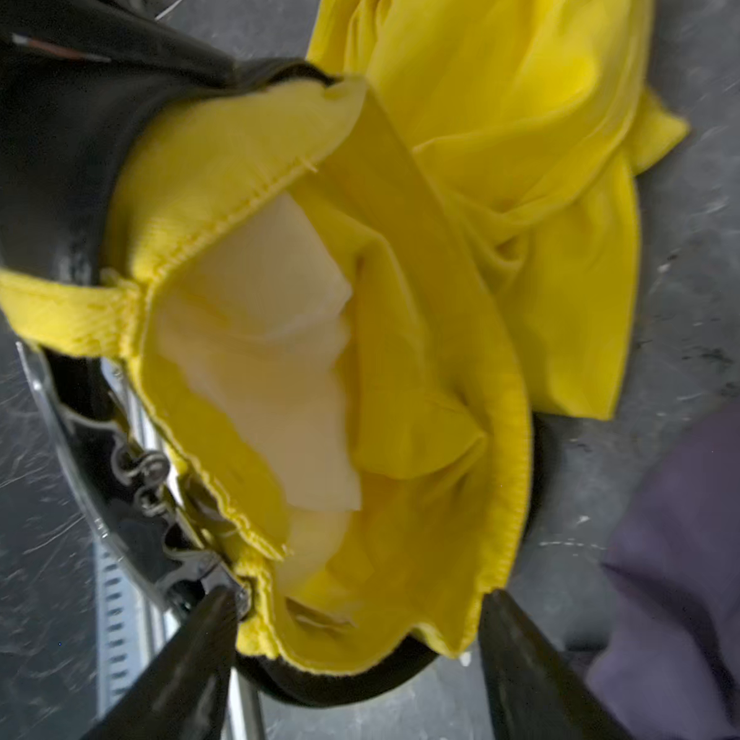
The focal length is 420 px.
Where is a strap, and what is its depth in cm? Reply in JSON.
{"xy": [81, 320], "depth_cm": 7.8}
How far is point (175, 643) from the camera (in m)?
0.070
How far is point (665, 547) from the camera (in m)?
0.220
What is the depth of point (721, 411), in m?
0.224
